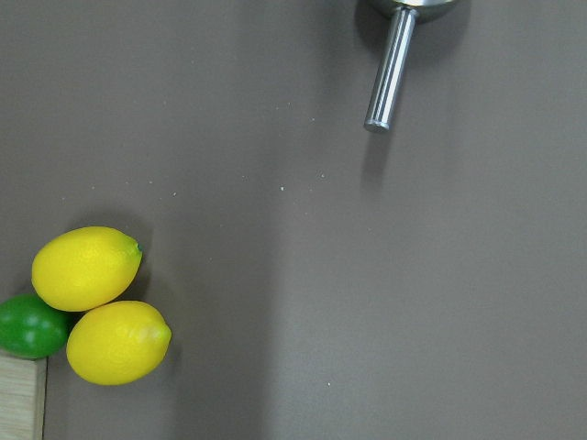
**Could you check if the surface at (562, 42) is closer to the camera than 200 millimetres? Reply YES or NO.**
NO

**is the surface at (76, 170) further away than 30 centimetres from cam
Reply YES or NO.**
YES

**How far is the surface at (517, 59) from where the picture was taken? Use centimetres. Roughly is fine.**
about 35 centimetres

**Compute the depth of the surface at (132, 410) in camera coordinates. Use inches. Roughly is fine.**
about 15 inches

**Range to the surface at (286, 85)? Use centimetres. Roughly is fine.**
about 37 centimetres

